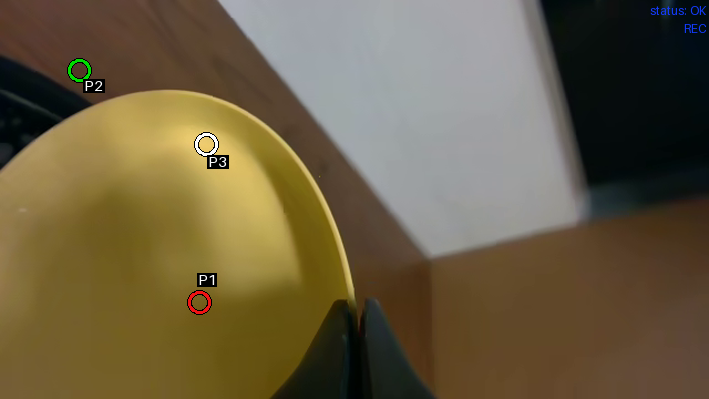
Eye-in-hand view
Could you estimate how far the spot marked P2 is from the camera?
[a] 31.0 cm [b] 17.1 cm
a
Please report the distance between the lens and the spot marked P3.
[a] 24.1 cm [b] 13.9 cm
b
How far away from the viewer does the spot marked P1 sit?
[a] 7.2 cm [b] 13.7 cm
b
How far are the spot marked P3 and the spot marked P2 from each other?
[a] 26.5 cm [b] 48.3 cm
a
